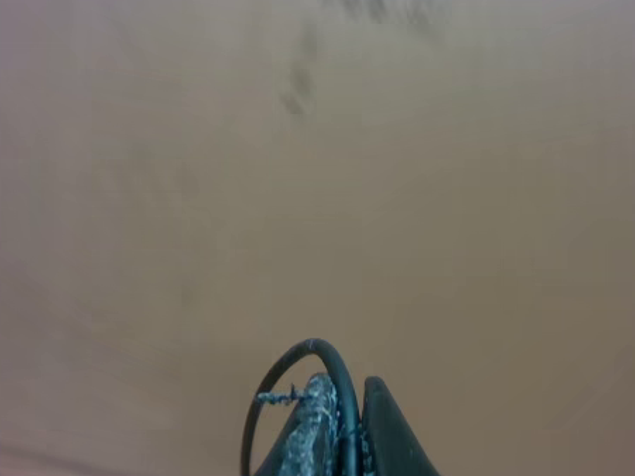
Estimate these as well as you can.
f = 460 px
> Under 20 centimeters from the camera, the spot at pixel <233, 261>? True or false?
false
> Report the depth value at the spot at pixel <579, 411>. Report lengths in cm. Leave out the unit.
52.2
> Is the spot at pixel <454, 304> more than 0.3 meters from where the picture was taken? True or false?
true
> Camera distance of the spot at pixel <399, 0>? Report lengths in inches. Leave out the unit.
14.8
